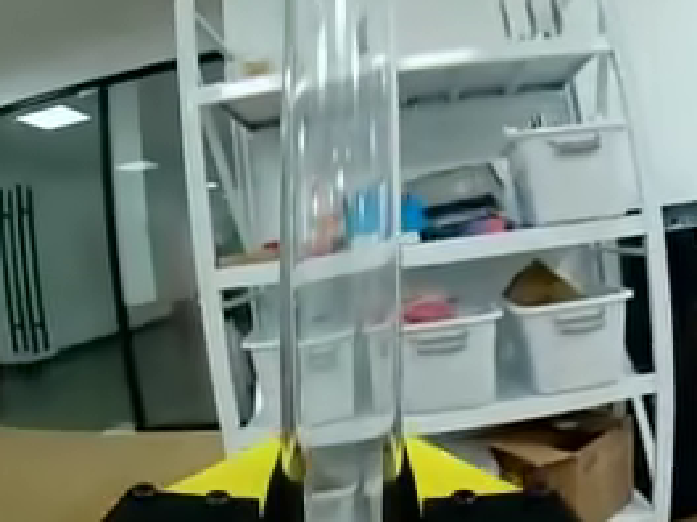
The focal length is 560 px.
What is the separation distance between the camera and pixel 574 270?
174.0 centimetres

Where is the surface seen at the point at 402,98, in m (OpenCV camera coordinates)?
(0.167, -0.505, 1.683)

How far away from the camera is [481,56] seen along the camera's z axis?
4.316 feet

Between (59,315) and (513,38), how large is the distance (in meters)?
3.245

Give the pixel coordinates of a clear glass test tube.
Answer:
(339,233)

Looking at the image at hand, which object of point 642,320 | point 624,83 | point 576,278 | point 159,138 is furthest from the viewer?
point 159,138

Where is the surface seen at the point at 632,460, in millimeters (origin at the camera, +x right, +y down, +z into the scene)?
(844, 607, 1445)

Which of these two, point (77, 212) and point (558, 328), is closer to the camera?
point (558, 328)

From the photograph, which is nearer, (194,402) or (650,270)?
(650,270)

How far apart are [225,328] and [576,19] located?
1530mm

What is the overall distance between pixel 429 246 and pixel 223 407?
0.654 meters

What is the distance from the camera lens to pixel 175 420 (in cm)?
329.0

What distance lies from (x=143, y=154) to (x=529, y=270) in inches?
100.83

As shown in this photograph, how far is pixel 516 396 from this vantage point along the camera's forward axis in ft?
4.301

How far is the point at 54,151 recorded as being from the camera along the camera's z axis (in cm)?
331.9

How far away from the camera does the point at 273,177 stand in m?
1.829

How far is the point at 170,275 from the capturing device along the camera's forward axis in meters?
3.269

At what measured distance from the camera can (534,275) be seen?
4.990 ft
